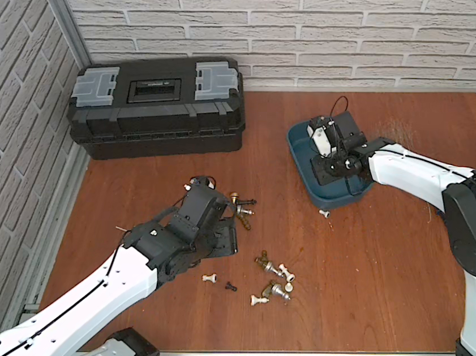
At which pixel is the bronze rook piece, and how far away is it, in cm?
(266, 292), 85.0 cm
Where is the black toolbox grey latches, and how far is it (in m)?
(174, 104), 0.955 m
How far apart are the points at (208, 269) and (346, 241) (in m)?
0.314
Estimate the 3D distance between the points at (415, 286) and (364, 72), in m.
0.615
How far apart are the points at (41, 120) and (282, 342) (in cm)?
73.9
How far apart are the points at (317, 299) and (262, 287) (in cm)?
11.7
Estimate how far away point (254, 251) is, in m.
0.914
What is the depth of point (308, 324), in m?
0.824
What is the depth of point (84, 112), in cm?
94.1
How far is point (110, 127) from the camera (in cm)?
94.4
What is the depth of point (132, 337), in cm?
68.0
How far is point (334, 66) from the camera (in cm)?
121.2
